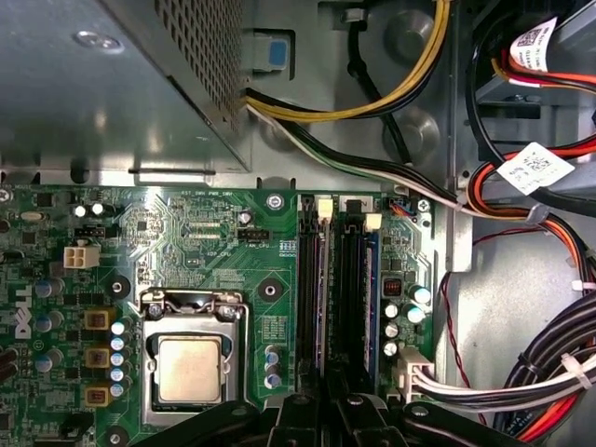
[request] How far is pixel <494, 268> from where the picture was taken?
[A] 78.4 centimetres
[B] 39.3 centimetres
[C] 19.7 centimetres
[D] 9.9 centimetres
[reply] [C]
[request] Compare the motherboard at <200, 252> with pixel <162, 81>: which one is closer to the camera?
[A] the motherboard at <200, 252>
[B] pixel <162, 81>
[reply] [B]
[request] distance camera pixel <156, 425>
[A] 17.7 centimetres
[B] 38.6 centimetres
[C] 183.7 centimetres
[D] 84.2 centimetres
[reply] [A]
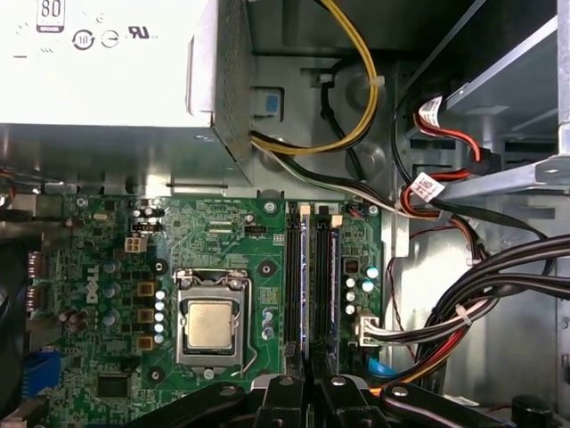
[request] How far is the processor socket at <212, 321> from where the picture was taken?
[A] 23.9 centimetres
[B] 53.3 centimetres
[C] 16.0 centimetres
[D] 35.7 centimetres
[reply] [A]
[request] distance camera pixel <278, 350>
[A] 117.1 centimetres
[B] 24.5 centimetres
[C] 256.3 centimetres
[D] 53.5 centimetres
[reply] [B]
